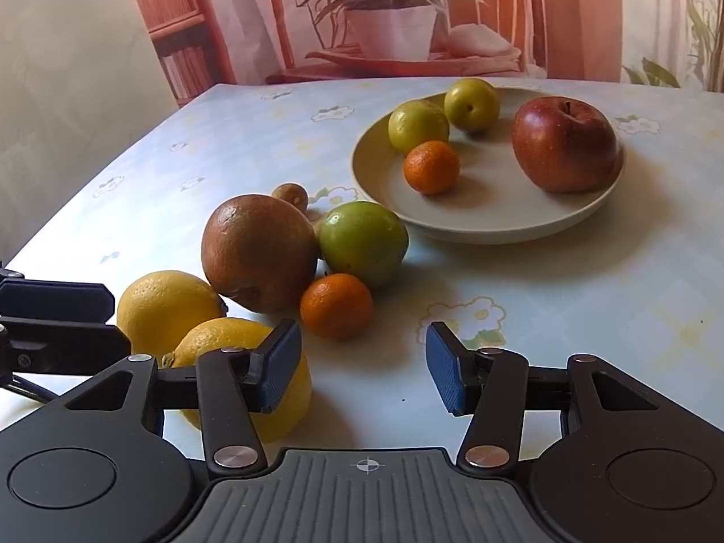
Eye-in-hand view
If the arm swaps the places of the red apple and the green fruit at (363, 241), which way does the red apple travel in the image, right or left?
left

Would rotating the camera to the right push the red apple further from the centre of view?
no

